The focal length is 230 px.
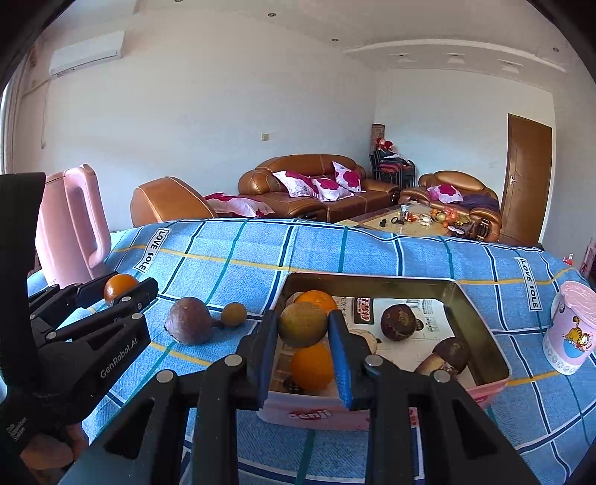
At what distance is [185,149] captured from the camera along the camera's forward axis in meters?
1.882

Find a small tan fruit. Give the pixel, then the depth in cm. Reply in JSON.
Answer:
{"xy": [234, 313], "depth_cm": 22.9}

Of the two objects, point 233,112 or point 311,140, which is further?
point 311,140

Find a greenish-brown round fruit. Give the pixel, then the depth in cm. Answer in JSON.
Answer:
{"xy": [303, 324], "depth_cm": 11.2}

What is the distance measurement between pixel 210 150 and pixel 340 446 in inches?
98.71

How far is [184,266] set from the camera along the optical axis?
314 mm

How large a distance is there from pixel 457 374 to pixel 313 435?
0.433 ft

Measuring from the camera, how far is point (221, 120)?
201.6cm

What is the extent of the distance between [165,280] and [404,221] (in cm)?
163.4

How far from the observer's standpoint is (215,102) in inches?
74.20

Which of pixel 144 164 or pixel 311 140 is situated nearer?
pixel 144 164

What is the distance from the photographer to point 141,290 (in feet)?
0.443

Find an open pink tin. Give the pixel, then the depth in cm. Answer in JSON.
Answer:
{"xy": [484, 332], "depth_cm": 14.9}

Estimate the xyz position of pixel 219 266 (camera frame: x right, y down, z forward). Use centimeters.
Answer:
(-11.5, 1.4, 31.0)

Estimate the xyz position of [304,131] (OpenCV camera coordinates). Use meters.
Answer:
(0.058, -1.704, 2.798)

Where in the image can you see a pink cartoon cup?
(570, 328)

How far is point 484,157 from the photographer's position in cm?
259.4

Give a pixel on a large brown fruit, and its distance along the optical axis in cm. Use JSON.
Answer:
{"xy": [190, 320], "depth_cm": 19.0}

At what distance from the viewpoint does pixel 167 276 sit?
0.989ft

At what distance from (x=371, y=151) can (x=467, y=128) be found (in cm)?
190.7

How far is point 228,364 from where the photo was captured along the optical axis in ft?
0.242

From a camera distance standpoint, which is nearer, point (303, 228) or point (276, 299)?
point (276, 299)
